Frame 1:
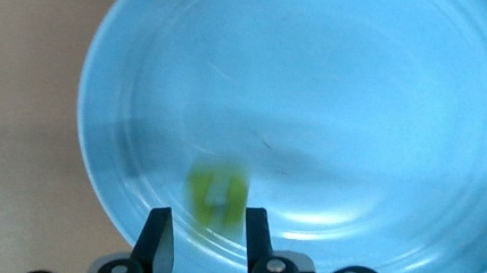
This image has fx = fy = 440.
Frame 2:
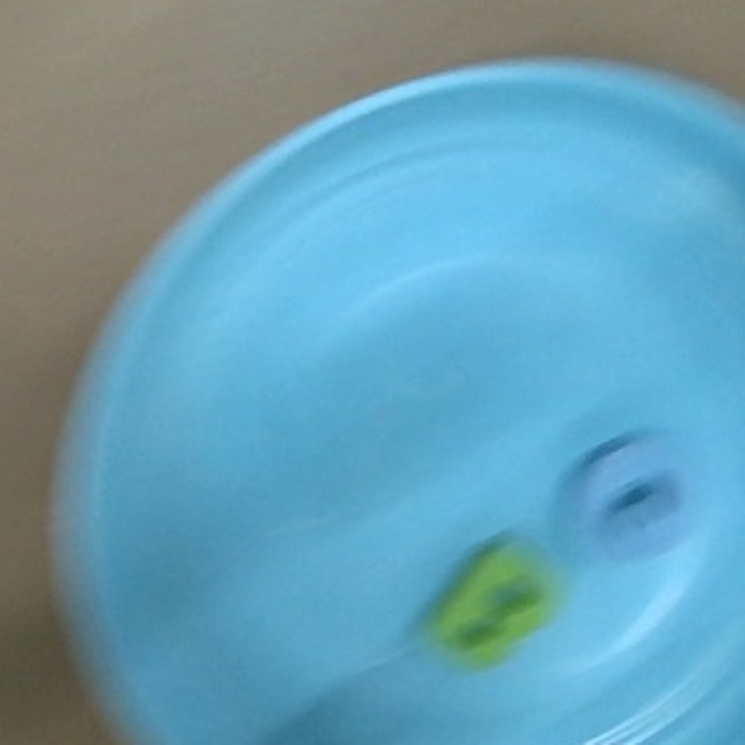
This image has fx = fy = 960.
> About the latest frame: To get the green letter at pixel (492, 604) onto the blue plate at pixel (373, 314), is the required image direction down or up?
up
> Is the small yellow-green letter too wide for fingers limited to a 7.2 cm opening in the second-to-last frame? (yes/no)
no
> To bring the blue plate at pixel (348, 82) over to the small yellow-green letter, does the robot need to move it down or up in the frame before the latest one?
down
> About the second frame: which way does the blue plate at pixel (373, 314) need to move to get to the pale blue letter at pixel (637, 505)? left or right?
right
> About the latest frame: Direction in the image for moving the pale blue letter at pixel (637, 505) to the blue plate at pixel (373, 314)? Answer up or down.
up
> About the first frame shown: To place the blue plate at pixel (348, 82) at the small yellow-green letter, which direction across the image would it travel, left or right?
left
